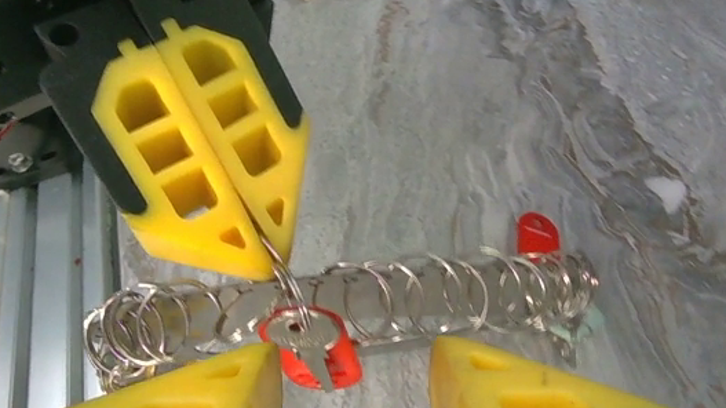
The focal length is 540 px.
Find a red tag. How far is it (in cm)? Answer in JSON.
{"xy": [536, 230], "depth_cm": 27.6}
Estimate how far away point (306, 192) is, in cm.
31.2
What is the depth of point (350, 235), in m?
0.291
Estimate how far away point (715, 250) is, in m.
0.258
